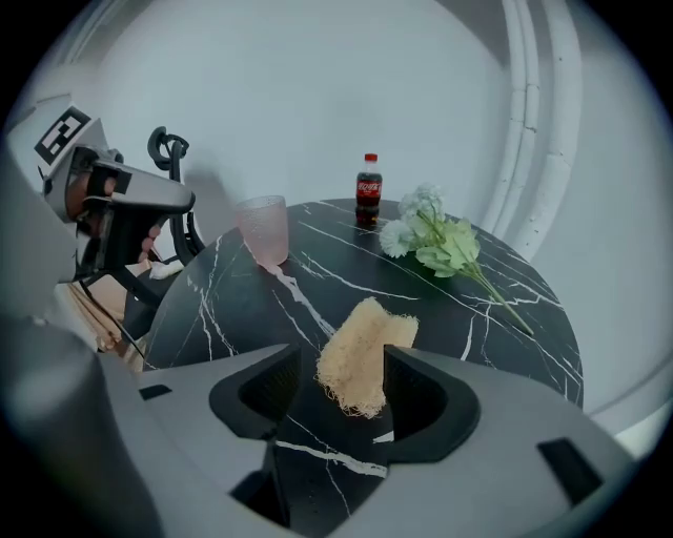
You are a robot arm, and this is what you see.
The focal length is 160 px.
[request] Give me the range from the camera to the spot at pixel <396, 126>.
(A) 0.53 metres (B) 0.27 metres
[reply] A
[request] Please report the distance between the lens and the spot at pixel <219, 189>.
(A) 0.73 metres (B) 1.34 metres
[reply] A
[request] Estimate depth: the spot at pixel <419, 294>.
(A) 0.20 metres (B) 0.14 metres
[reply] A
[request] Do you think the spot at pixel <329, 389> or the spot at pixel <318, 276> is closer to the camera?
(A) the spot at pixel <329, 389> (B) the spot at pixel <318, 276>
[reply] A
